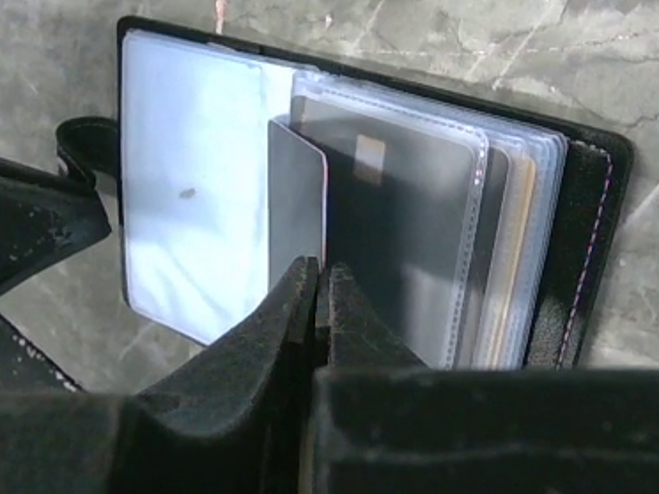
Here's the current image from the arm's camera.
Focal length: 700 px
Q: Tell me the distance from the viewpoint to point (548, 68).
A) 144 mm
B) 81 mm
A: A
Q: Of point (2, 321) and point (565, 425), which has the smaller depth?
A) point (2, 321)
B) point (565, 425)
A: B
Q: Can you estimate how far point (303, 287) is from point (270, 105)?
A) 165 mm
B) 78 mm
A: B
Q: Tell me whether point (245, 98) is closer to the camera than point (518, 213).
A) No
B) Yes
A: A
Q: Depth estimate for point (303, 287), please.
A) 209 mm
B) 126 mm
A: B
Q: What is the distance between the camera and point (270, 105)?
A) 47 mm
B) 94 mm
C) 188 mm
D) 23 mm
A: C
